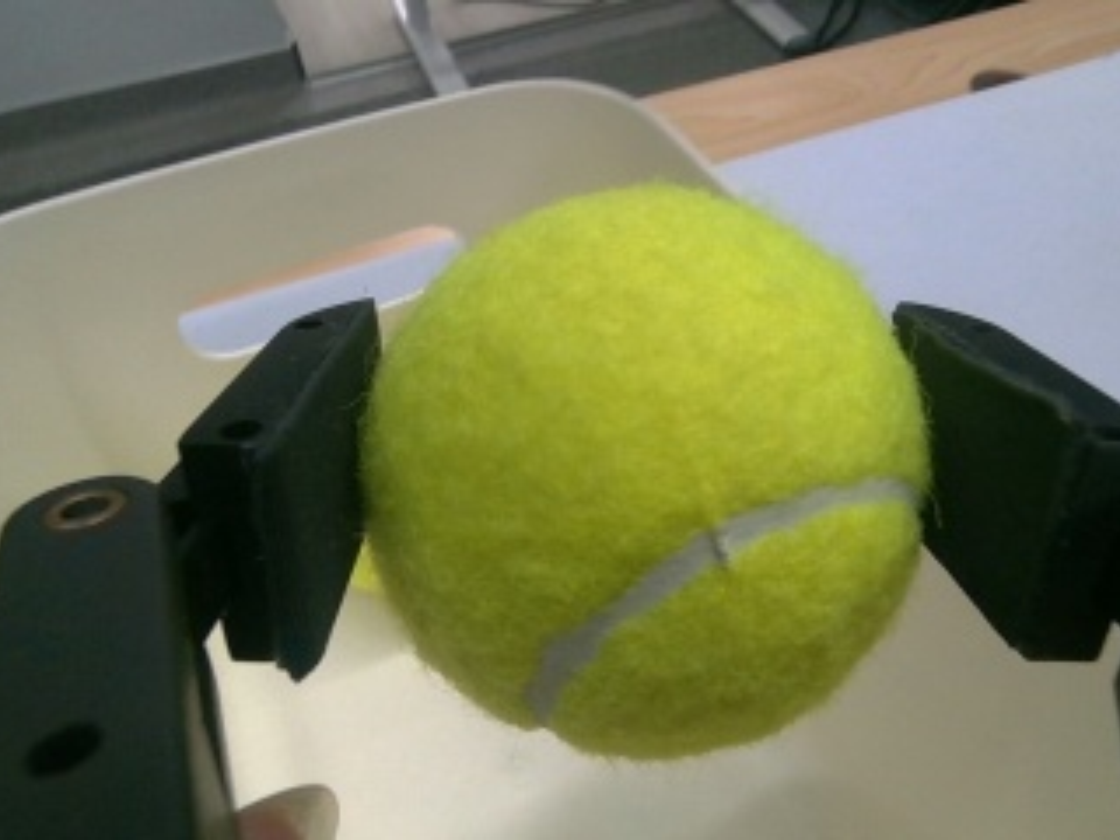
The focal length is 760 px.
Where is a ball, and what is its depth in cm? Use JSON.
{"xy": [645, 474], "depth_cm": 5.7}
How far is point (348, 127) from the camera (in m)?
0.189
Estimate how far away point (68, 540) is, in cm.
6.6
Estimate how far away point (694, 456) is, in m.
0.058
